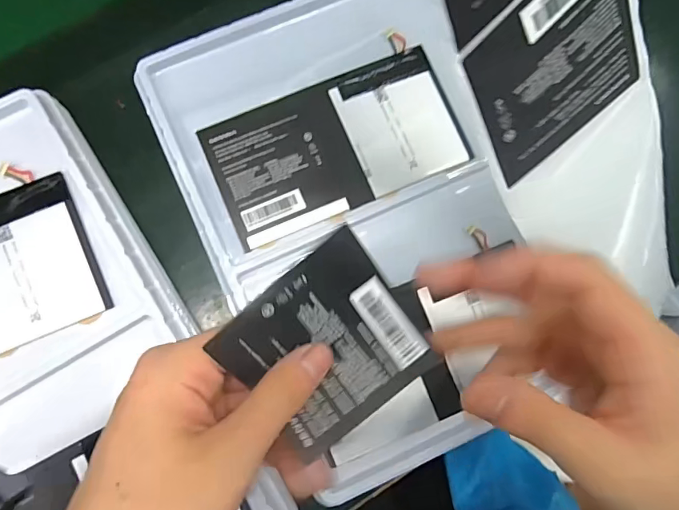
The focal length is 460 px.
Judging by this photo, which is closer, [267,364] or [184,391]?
[184,391]

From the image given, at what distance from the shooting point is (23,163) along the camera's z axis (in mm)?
273

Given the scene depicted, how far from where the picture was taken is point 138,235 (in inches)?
11.70

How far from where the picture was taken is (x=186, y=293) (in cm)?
30.9

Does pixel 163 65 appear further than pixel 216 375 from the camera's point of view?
Yes

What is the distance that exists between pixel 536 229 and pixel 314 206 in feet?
0.46

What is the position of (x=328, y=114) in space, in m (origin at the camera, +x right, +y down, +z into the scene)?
(-0.008, -0.100, 0.326)

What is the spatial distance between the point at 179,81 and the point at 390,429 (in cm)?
27.6

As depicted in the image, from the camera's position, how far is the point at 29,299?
0.26 meters

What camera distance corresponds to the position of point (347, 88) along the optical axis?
330 millimetres

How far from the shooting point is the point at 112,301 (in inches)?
10.66

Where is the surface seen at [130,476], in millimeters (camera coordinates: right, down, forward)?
(-77, 81, 163)

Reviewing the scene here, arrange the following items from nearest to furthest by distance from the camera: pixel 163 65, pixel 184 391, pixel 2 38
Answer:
1. pixel 184 391
2. pixel 163 65
3. pixel 2 38

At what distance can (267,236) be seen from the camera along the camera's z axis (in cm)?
31.1

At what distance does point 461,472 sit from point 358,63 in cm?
33.1

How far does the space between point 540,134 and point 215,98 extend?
21.3 centimetres

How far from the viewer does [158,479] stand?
0.16 m

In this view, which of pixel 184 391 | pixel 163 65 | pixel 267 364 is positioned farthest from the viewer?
pixel 163 65

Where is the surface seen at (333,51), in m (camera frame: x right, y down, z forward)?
(-0.005, -0.143, 0.323)

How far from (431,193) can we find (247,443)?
0.697 ft

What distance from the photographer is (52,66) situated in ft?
1.02

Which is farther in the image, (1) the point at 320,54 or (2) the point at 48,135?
(1) the point at 320,54

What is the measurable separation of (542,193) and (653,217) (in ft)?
0.32
